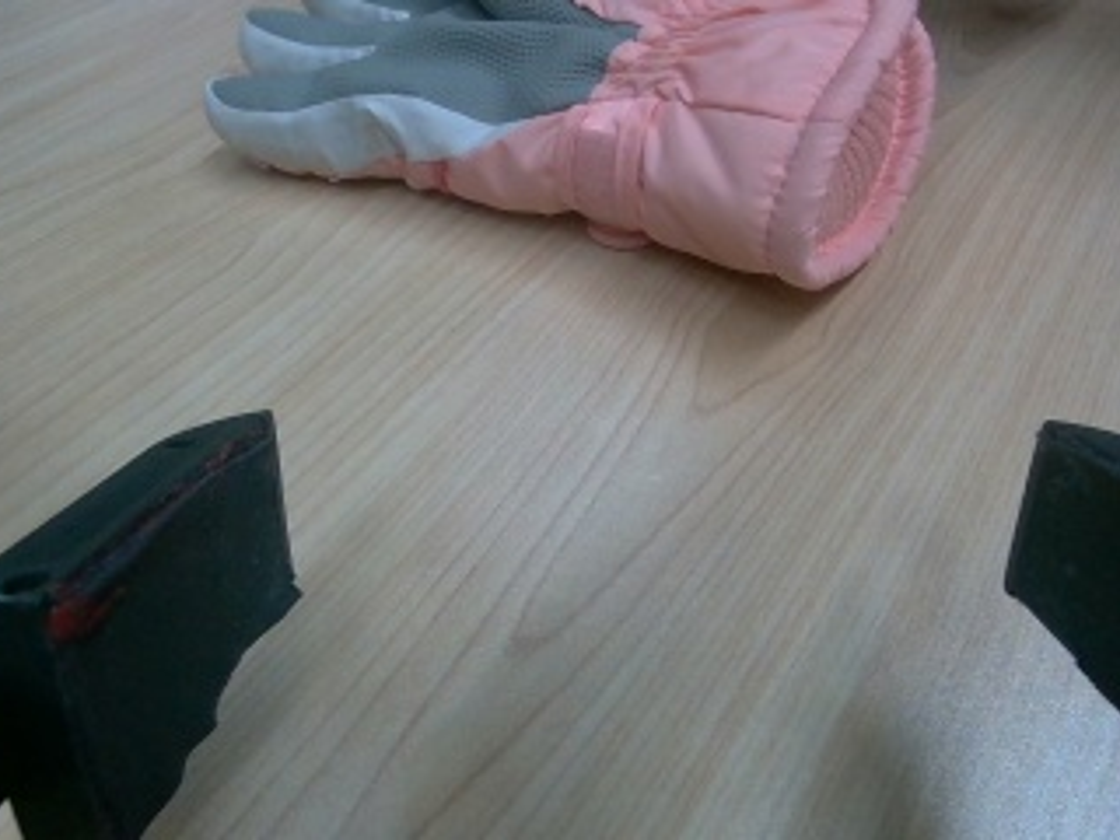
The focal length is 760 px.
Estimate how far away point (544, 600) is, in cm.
12.6
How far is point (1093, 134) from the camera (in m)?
0.20
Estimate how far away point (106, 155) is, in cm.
23.9
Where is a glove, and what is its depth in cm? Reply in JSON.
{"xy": [708, 120], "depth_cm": 15.5}
